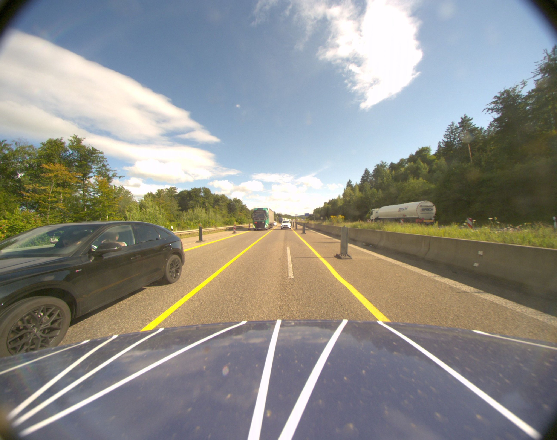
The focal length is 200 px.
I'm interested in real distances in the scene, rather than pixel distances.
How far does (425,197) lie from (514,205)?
14620 millimetres

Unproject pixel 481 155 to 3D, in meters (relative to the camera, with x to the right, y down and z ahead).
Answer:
(61.02, -20.00, 59.06)

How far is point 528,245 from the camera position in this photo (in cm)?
459

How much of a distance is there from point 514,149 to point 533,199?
42.4 meters

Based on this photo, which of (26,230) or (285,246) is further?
(26,230)

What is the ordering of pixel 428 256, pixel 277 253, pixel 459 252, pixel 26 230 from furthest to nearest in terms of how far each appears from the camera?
pixel 26 230, pixel 277 253, pixel 428 256, pixel 459 252

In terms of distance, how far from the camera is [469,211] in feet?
94.8

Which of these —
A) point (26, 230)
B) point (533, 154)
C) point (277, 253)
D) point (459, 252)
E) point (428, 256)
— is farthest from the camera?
point (533, 154)

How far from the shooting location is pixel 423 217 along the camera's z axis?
905 inches

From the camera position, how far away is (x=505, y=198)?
80.8ft

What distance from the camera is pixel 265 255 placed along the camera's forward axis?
9.17m

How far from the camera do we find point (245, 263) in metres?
7.69

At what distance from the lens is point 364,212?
69.4 metres

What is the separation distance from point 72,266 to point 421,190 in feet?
164

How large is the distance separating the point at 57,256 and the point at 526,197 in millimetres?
38196

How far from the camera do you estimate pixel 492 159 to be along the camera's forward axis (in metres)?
50.9

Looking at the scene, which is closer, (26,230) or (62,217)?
(26,230)

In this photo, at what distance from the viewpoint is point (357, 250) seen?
9.89 metres

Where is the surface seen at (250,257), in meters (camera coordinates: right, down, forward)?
(-1.34, 1.60, 8.83)

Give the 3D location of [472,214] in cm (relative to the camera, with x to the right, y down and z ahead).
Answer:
(2799, -107, 2843)

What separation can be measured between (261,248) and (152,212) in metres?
39.5

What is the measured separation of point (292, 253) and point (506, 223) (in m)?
29.9

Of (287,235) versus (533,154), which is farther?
(533,154)
